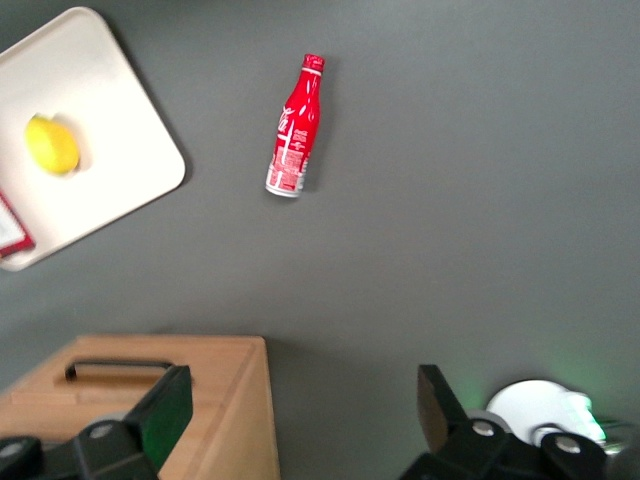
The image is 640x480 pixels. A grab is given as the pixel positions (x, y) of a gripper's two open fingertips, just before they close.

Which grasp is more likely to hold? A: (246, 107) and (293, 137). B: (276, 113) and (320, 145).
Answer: B

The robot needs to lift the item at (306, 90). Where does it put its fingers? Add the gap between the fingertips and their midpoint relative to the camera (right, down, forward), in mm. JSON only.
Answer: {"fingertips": [[274, 120], [324, 134]], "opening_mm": 70, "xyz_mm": [-34, -155, 530]}

